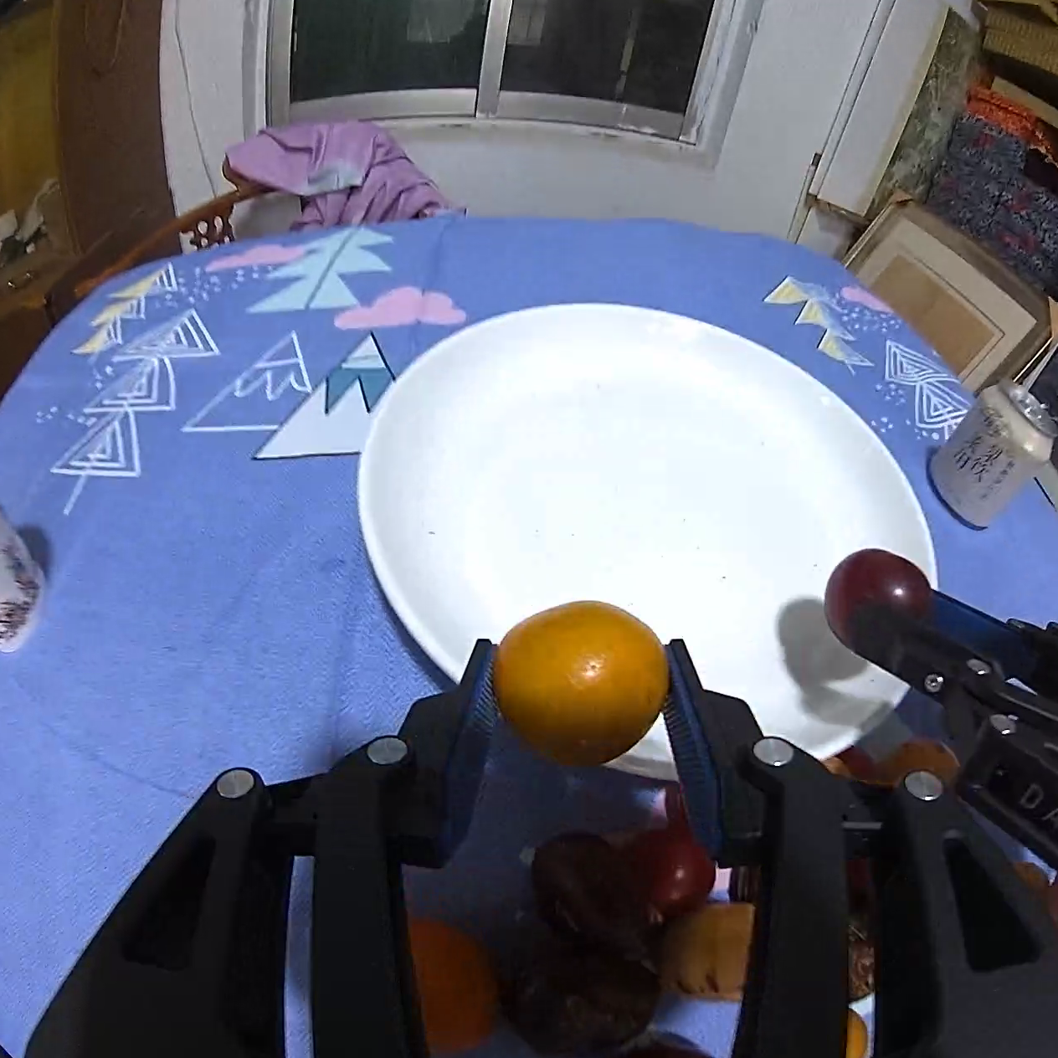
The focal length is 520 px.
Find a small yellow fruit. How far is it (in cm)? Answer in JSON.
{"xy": [578, 673], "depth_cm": 9.5}
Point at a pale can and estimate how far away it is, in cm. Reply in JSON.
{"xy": [1002, 443], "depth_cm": 23.2}
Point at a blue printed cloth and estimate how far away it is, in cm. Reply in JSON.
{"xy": [216, 620], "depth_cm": 16.6}
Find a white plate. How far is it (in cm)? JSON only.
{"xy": [644, 462], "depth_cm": 24.5}
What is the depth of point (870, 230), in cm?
110.3
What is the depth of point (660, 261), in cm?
40.3
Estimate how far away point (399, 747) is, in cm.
7.7
